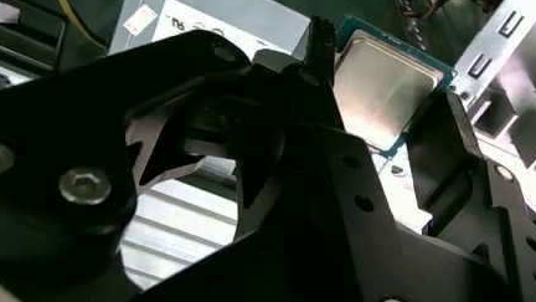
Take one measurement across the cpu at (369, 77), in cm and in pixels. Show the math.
Physical size ~ 3.1 cm
Edges: (337, 55), (416, 111)
Size in pixels = sqrt((416 - 337)**2 + (111 - 55)**2) = 97 px
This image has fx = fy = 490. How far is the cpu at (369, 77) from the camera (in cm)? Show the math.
Distance = focal length * physical size / size in pixels = 490 * 3.1 / 97 = 15.7 cm
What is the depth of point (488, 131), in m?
0.389
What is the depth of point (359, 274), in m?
0.068
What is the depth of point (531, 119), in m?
0.419
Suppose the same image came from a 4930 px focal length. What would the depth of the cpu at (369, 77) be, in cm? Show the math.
Distance = focal length * physical size / size in pixels = 4930 * 3.1 / 97 = 157.6 cm
